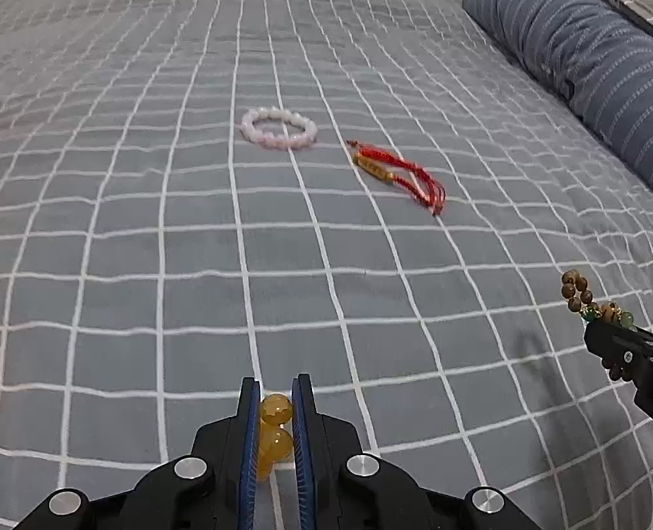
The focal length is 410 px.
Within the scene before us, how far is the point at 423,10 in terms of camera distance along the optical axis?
2.783ft

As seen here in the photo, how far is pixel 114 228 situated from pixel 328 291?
143 mm

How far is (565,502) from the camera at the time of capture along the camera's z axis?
16.4 centimetres

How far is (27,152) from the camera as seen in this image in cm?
27.8

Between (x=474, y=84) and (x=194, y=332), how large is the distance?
0.605 m

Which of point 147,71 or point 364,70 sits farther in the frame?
point 364,70

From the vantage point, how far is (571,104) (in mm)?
645

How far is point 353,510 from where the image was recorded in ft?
0.214

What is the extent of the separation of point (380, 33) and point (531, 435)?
0.747 m

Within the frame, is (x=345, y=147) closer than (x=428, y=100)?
Yes

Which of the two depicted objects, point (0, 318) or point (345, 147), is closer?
point (0, 318)

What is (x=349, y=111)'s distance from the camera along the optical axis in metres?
0.410

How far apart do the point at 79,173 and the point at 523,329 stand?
0.344 meters

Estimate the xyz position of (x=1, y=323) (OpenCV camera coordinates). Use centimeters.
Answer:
(-18.5, 3.1, 17.5)

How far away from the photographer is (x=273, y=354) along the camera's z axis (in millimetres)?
201

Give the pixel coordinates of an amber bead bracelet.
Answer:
[276, 429]

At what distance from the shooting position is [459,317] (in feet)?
0.788

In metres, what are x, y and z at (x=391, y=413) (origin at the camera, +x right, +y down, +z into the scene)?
(0.034, 0.073, 0.189)
